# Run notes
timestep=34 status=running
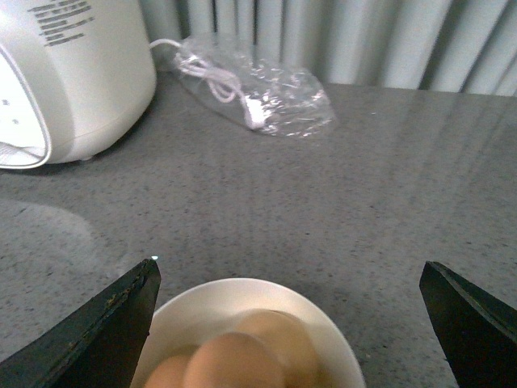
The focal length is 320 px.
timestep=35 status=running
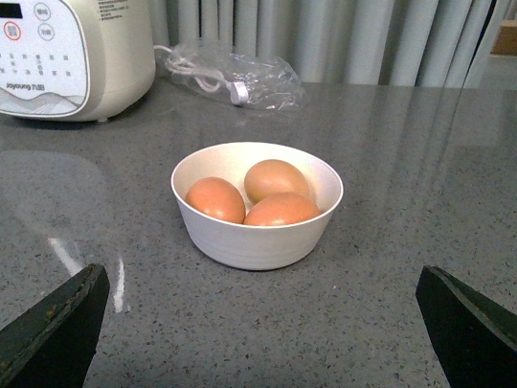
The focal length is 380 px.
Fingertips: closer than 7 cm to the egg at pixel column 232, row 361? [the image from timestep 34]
Yes
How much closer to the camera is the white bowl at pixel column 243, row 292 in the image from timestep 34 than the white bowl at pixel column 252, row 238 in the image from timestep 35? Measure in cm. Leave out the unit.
4
